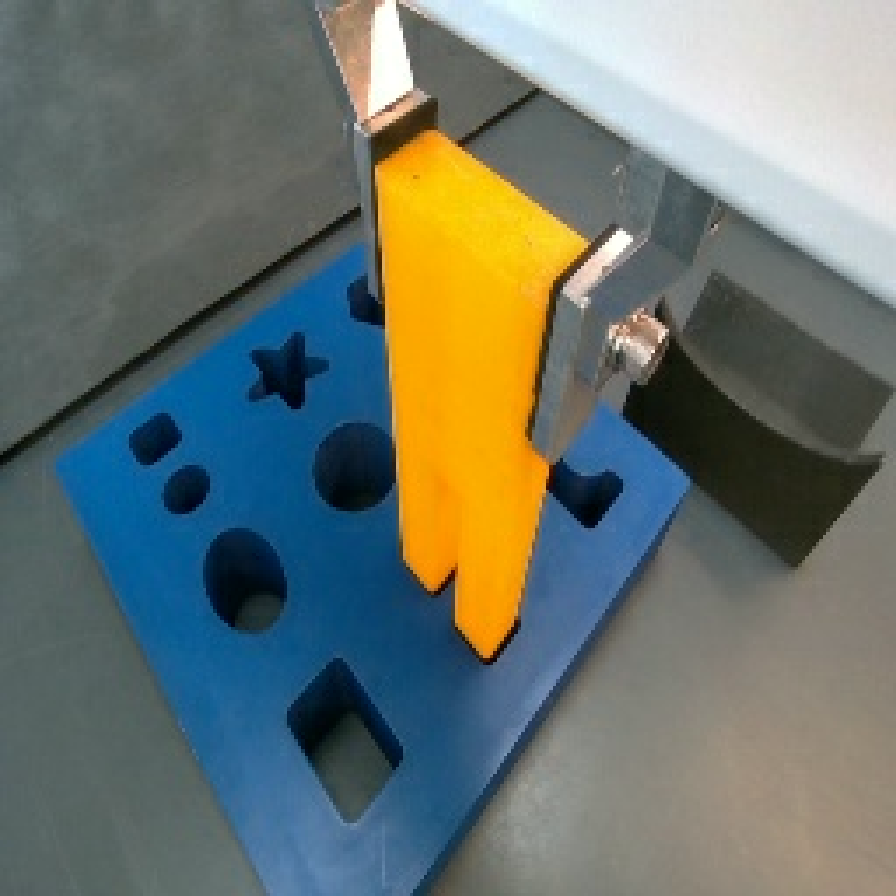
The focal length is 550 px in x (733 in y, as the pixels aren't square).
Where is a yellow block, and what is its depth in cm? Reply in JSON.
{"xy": [470, 267], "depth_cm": 12.1}
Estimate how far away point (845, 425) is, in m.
0.33
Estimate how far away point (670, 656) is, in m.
0.28
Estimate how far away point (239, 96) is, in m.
0.39
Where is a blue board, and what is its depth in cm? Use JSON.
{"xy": [253, 484], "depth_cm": 26.5}
